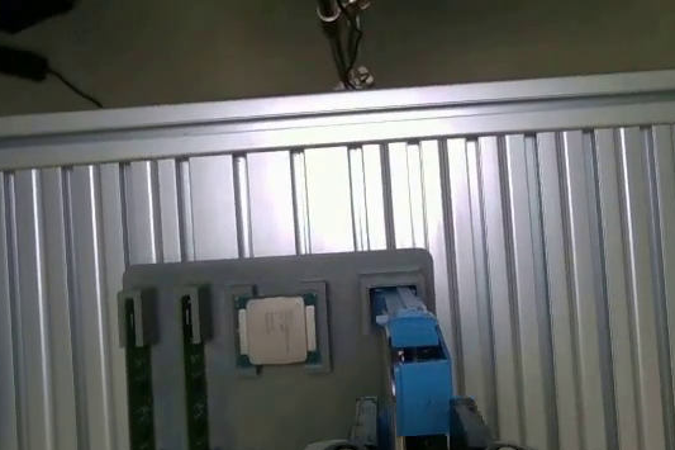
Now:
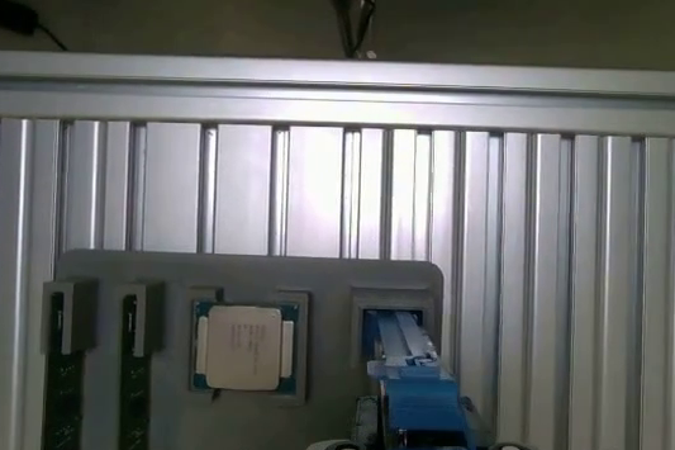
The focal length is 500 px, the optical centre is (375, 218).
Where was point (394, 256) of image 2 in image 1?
[397, 247]
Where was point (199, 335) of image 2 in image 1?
[240, 324]
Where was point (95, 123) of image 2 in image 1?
[147, 162]
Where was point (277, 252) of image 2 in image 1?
[303, 251]
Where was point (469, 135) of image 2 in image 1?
[449, 141]
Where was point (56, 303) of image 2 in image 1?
[128, 307]
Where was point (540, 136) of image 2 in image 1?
[507, 137]
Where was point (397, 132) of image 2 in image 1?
[390, 145]
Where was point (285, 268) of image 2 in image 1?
[304, 263]
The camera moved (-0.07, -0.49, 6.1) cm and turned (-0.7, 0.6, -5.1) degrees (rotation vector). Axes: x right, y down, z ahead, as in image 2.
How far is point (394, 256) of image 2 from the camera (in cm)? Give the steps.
Match in image 1: (397, 247)
Lens distortion: small
Corrected for the turn = (397, 247) rotated by (0.7, -0.6, 5.1) degrees = (389, 242)
Disparity in y = 242 − 256 = -14 px
Pixels from centre = 242 − 218 = 24 px
Depth = (focal length × move down − pixels from centre × move ahead) / disparity = (500 × (-0.49) − 24 × 6.1) / (-14) = (-245 − 146.4) / (-14) = -391.4 / (-14) = 28.0 cm
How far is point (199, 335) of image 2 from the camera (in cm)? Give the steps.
Match in image 1: (240, 324)
Lens distortion: small
Corrected for the turn = (240, 324) rotated by (0.7, -0.6, 5.1) degrees = (226, 305)
Disparity in y = 305 − 335 = -30 px
Pixels from centre = 305 − 218 = 87 px
Depth = (focal length × move down − pixels from centre × move ahead) / disparity = (500 × (-0.49) − 87 × 6.1) / (-30) = (-245 − 530.7) / (-30) = -775.7 / (-30) = 25.9 cm
